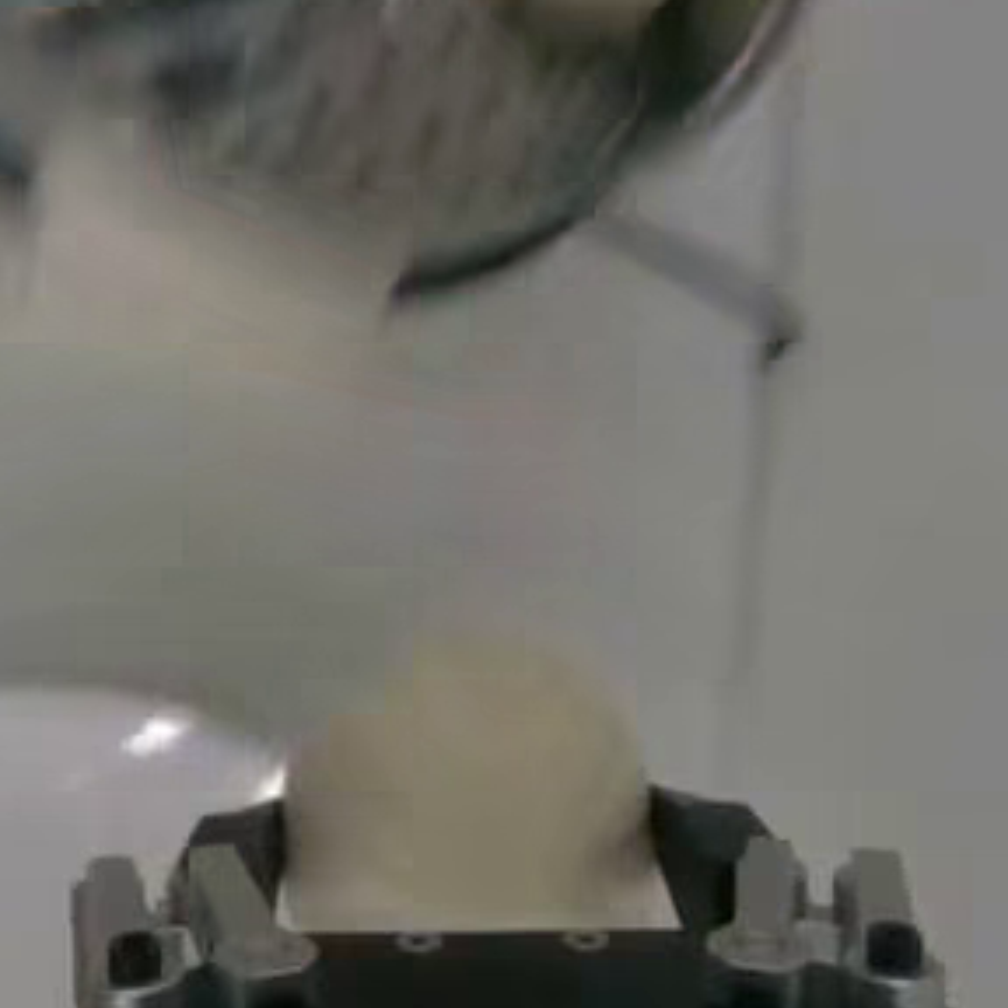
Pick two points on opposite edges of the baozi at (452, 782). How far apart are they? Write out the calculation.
Real span ~ 7.1 cm
Opposite edges: (288, 782), (645, 782)
Span in the image = 645 - 288 = 357 px
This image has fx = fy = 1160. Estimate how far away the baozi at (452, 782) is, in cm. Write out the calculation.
Distance from the camera = focal length * real span / span in the image = 1160 * 7.1 / 357 = 23.1 cm
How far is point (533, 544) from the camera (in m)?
0.531
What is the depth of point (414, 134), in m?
0.347
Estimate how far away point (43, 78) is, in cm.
29.8
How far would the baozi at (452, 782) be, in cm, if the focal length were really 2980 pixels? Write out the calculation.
Distance from the camera = focal length * real span / span in the image = 2980 * 7.1 / 357 = 59.3 cm
